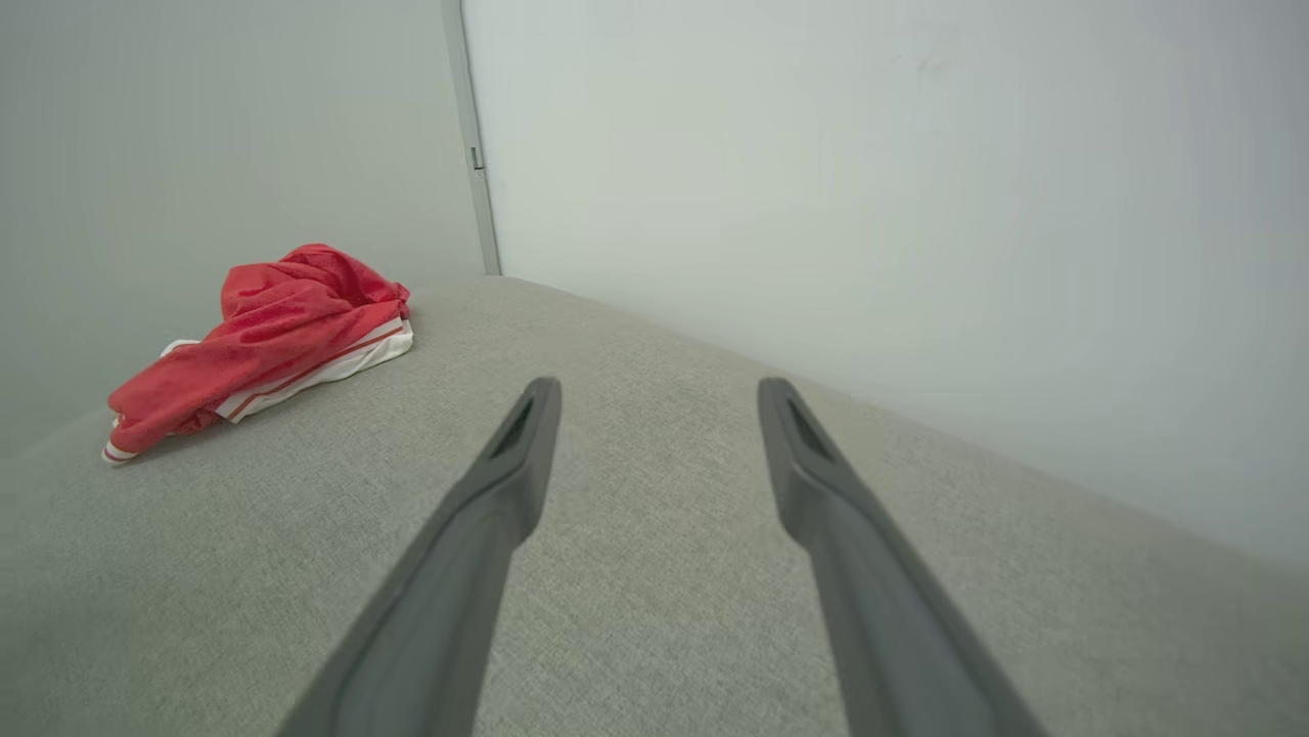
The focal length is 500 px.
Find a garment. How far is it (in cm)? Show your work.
Pixel: (267, 332)
Edge pixels: (221, 291), (269, 407)
Apparent span = √((269 - 221)² + (407 - 291)²) = 126 px
Actual span ≈ 9.2 cm
Distance = focal length · actual span / apparent span = 500 · 9.2 / 126 = 36.5 cm
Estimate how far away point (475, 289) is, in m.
0.610
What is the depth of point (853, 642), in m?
0.065
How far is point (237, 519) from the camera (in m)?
0.286
